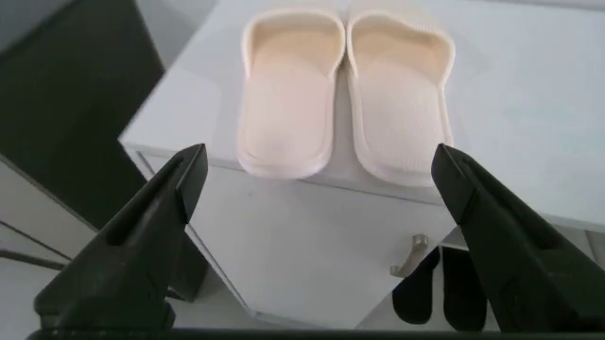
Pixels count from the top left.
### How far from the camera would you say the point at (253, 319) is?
Approximately 89.4 centimetres

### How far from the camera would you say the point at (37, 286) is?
Approximately 94.2 centimetres

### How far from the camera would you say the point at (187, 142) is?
Approximately 30.2 centimetres

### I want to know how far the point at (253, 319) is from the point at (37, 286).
Approximately 68.0 centimetres

